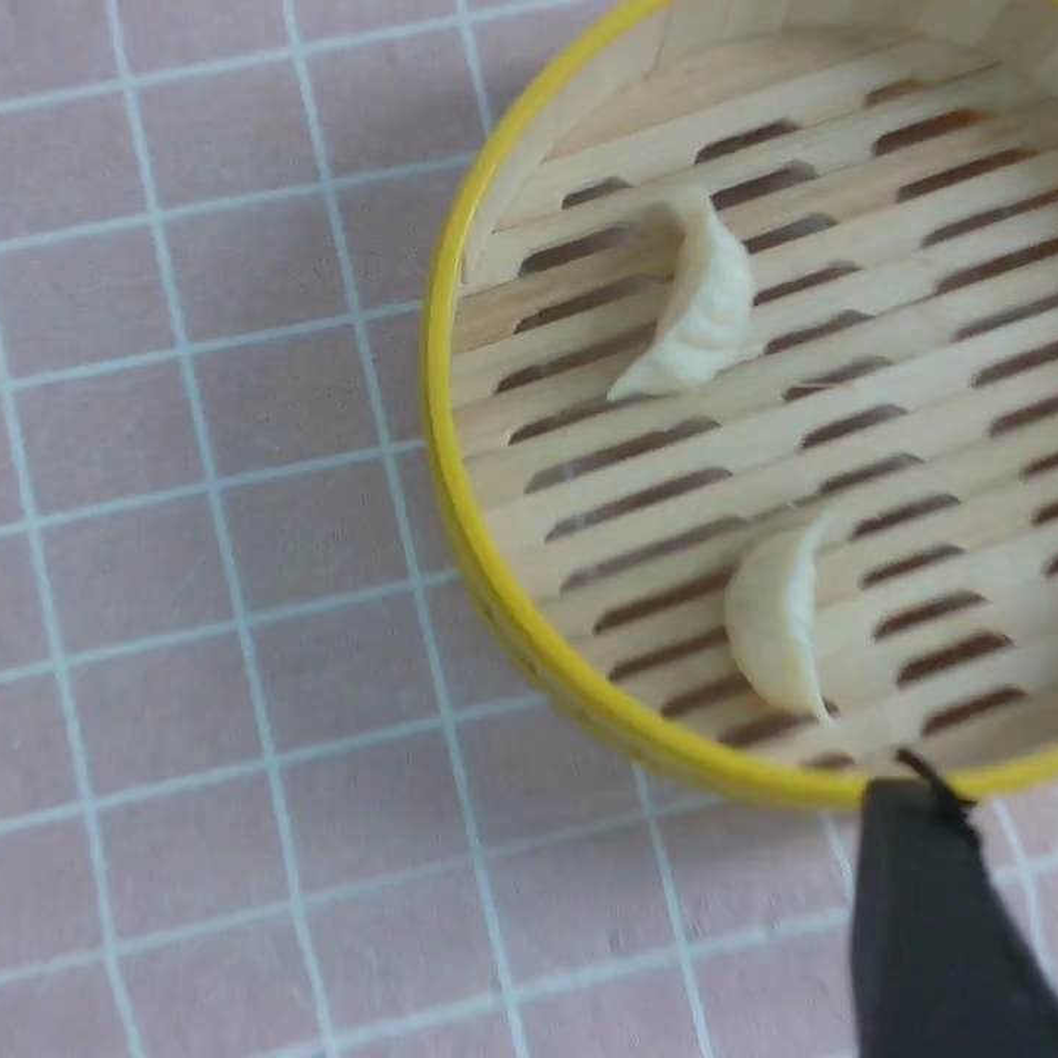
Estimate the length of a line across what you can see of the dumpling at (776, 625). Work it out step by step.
Real size: about 4.4 cm
Opposite edges: (776, 707), (778, 532)
Size in pixels = sqrt((778 - 776)^2 + (707 - 532)^2) = 175 px
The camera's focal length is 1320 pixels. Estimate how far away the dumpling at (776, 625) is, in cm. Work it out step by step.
Depth = focal length * real size / size in pixels = 1320 * 4.4 / 175 = 33.2 cm
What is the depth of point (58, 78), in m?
0.37
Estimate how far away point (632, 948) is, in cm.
35.5
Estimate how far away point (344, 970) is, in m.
0.35
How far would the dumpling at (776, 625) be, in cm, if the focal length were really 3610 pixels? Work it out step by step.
Depth = focal length * real size / size in pixels = 3610 * 4.4 / 175 = 90.8 cm
